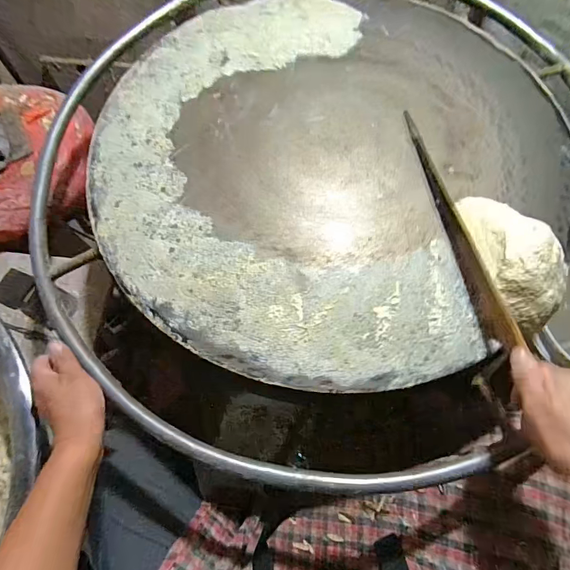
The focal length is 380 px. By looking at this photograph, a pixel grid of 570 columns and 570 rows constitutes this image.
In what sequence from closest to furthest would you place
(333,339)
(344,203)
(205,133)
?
(333,339) < (344,203) < (205,133)

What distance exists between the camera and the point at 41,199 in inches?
20.68

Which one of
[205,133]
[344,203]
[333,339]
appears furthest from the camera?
[205,133]

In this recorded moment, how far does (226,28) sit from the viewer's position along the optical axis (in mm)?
593

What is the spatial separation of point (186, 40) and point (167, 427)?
55.7 cm

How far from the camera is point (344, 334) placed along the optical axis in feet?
1.342

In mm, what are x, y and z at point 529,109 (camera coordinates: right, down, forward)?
(343, -246, 528)

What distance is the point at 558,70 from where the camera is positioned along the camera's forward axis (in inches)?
22.67

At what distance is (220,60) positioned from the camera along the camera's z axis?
0.566 meters

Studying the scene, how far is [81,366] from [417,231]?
16.35 inches

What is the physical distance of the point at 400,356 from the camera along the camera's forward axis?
399 millimetres

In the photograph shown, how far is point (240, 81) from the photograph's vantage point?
0.548m

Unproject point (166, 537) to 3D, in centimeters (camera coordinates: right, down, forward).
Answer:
(-16.3, 34.7, 51.3)

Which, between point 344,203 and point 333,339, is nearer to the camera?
point 333,339

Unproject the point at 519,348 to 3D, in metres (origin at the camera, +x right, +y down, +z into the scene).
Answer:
(0.215, 0.059, 0.340)

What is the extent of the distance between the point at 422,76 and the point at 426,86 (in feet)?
0.065

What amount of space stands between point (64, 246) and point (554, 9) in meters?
0.985

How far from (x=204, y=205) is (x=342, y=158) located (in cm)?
18.8

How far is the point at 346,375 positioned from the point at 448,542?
0.243 metres

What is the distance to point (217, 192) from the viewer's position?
1.573 ft

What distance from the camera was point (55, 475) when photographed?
0.338 m

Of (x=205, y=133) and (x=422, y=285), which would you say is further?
(x=205, y=133)

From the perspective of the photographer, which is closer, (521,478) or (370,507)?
(521,478)
